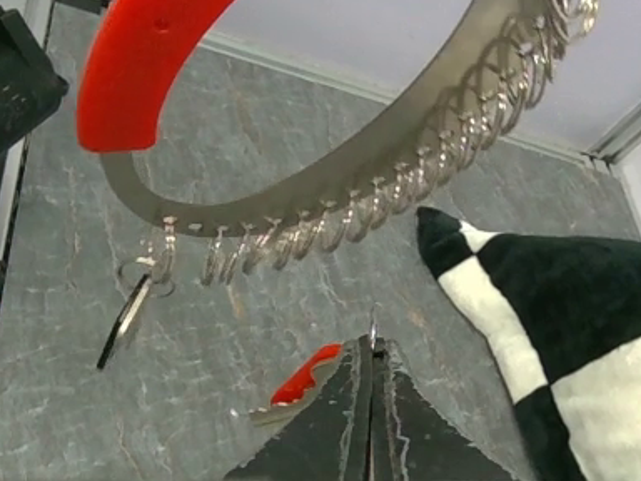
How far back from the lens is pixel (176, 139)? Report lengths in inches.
Roughly 25.1 in.
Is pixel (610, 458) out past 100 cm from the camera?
No
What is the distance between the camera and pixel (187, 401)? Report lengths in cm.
I'd say 50.8 cm.
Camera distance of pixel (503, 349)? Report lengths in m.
Around 0.642 m.
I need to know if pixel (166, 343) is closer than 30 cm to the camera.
No
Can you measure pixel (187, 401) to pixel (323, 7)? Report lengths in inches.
It's about 18.4 in.
